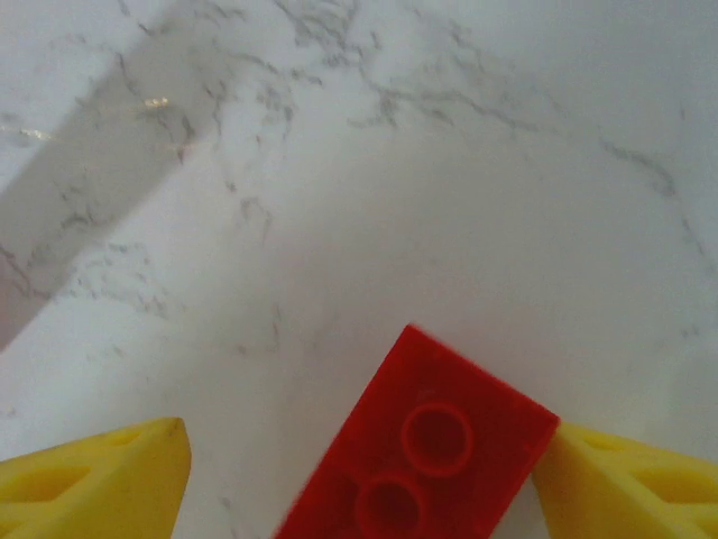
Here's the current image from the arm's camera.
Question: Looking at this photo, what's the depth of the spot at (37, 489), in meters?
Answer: roughly 0.071 meters

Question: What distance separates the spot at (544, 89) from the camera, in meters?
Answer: roughly 0.110 meters

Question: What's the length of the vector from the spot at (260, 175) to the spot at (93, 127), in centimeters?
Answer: roughly 6.7 centimeters

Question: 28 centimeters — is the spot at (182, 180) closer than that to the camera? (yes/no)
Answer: yes

